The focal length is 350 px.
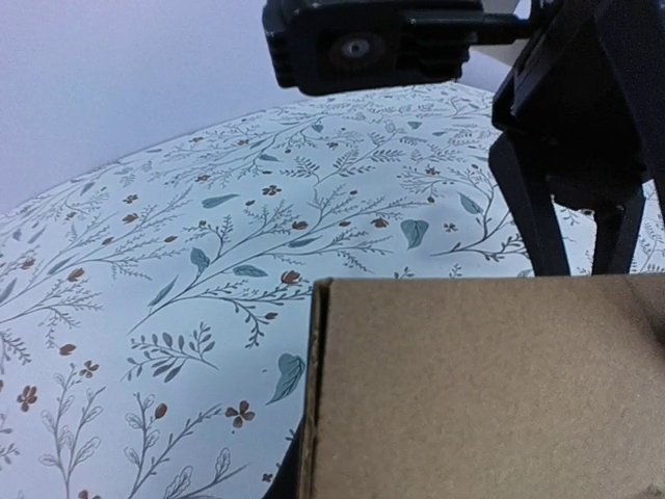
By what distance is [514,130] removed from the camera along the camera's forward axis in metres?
0.10

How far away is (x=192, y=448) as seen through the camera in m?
0.12

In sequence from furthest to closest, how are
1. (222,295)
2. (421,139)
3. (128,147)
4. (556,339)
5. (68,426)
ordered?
(128,147)
(421,139)
(222,295)
(68,426)
(556,339)

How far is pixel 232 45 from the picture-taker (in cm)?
41.9

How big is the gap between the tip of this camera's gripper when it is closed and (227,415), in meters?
0.07

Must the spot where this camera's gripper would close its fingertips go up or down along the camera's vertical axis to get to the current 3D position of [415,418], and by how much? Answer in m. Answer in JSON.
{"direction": "up", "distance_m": 0.025}

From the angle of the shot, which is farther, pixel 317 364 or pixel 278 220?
pixel 278 220

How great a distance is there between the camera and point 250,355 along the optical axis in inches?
6.43

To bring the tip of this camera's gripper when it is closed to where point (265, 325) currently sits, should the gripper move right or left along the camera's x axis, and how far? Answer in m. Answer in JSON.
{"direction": "left", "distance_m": 0.033}

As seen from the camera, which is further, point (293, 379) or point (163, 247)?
point (163, 247)

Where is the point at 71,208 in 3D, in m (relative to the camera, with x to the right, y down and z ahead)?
(-0.269, -0.037, 0.302)

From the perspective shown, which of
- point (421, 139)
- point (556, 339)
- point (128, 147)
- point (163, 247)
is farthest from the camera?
point (128, 147)

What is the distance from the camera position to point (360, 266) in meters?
0.21

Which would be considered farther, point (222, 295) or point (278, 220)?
point (278, 220)

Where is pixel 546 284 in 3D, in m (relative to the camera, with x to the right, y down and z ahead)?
(0.045, 0.008, 0.064)

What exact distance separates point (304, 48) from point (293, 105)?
457 mm

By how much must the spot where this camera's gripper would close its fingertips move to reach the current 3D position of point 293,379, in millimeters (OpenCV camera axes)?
(-16, 9, 59)

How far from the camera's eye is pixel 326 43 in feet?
0.25

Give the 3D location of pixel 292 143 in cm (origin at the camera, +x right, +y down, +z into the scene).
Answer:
(-4.0, -10.9, 37.6)

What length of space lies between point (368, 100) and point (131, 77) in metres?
0.34

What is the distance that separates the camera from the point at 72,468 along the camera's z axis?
0.356ft

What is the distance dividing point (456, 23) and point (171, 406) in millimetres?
177

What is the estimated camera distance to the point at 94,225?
271 millimetres

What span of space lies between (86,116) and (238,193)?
10.08 inches

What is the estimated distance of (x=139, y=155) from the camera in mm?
397

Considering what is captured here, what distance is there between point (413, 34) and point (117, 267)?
234mm

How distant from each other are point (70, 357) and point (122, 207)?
0.17m
